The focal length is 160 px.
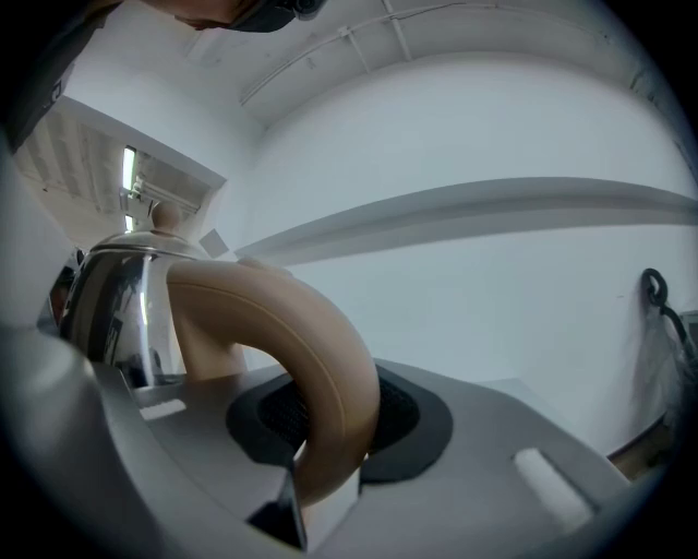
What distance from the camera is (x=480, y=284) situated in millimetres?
540

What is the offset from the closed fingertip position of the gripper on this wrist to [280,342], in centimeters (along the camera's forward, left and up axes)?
(-4.0, 2.3, 2.5)

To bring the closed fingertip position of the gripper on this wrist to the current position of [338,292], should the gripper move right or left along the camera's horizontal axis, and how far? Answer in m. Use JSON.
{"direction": "left", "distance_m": 0.043}

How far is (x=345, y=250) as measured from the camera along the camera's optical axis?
2.721ft

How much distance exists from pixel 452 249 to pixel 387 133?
645 mm

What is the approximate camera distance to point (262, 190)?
3.443 ft

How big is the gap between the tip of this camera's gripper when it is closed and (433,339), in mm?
624

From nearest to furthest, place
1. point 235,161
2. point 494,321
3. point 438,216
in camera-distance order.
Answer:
point 494,321 < point 438,216 < point 235,161

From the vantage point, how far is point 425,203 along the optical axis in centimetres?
61.6

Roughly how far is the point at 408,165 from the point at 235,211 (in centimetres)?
125.5

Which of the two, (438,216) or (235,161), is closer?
(438,216)

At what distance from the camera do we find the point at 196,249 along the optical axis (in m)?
1.751

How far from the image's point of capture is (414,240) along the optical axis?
680 millimetres

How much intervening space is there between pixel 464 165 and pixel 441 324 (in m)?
0.626

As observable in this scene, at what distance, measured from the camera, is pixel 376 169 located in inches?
25.48

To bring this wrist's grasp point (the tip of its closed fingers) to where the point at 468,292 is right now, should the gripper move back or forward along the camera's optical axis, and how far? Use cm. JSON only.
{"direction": "forward", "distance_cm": 45.1}

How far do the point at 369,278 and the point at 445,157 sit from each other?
611mm

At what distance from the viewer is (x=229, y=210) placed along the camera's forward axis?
1.063 meters

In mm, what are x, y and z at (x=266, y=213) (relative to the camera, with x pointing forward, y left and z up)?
(953, 523, 412)

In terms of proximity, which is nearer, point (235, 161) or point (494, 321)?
point (494, 321)

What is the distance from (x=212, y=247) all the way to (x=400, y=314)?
146.3 cm

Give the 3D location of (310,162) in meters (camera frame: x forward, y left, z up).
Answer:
(0.861, 0.230, 0.696)

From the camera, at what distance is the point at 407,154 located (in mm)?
593

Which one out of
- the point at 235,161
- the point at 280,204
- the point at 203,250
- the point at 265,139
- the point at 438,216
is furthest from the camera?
the point at 203,250

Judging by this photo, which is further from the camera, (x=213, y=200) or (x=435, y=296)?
(x=213, y=200)

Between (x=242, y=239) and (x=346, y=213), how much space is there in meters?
0.815

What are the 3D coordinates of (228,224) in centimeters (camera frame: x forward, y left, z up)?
(105.1, 90.2, 40.3)
